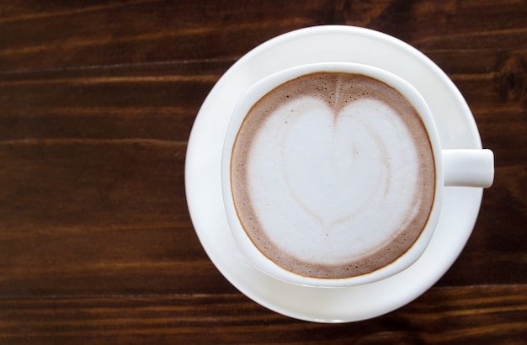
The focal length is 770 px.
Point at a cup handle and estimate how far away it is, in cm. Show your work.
Position in the image: (468, 167)
Edges: (443, 165), (493, 169)
Size in pixels = sqrt((493 - 443)^2 + (169 - 165)^2) = 50 px
Actual size ≈ 2.3 cm
Distance = focal length * actual size / size in pixels = 770 * 2.3 / 50 = 35.4 cm
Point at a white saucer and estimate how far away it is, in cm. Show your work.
Position in the image: (210, 177)
Edges: (322, 321), (337, 26)
Size in pixels = sqrt((337 - 322)^2 + (321 - 26)^2) = 295 px
Actual size ≈ 14.9 cm
Distance = focal length * actual size / size in pixels = 770 * 14.9 / 295 = 38.9 cm
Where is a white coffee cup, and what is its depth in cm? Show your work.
Position in the image: (444, 173)
Edges: (224, 183), (492, 163)
Size in pixels = sqrt((492 - 224)^2 + (183 - 163)^2) = 269 px
Actual size ≈ 12.2 cm
Distance = focal length * actual size / size in pixels = 770 * 12.2 / 269 = 34.9 cm
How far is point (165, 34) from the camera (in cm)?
45.7
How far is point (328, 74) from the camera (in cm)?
35.7
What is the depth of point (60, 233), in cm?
46.8
